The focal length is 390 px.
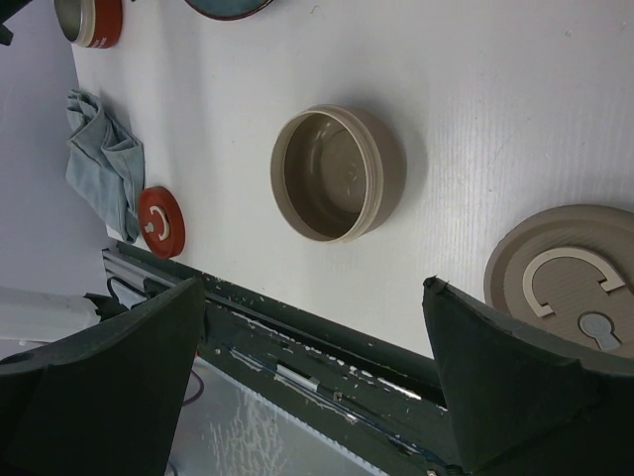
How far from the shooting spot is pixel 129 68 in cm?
58.5

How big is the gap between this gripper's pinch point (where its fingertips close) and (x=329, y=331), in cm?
30.1

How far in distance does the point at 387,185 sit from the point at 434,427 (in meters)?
0.23

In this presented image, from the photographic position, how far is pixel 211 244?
548 millimetres

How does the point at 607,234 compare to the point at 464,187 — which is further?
the point at 464,187

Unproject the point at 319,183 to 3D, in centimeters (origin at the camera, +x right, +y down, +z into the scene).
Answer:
(0.3, -5.4, 37.7)

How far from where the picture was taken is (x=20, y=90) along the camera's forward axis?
700 millimetres

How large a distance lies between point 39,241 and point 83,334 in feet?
2.76

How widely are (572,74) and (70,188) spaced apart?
864 millimetres

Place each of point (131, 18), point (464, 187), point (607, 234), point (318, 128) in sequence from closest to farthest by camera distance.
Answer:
point (607, 234)
point (464, 187)
point (318, 128)
point (131, 18)

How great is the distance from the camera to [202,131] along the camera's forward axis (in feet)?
1.63

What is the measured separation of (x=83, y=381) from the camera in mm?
72

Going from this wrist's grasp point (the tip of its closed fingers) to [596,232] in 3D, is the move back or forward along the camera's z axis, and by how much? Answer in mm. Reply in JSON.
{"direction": "forward", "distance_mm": 79}

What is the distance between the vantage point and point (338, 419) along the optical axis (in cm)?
44.5

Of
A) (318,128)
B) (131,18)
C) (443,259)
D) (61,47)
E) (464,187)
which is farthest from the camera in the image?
(61,47)

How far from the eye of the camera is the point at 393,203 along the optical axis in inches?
12.72

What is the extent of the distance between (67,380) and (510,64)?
0.942 feet

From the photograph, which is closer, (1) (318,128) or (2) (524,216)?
(2) (524,216)

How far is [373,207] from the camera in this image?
0.30m

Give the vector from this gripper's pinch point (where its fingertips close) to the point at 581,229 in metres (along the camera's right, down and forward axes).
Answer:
(0.163, -0.023, 0.084)

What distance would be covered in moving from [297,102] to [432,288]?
0.959 feet

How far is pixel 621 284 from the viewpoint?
0.22 m

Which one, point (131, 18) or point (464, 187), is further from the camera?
point (131, 18)

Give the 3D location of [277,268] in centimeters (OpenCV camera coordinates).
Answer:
(-4.6, 3.5, 46.2)

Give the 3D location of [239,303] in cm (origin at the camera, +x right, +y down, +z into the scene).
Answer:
(-11.4, 9.5, 56.8)

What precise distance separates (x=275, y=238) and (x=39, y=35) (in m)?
0.65

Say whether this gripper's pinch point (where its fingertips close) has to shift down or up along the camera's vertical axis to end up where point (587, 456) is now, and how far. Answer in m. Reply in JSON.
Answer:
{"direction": "down", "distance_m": 0.019}
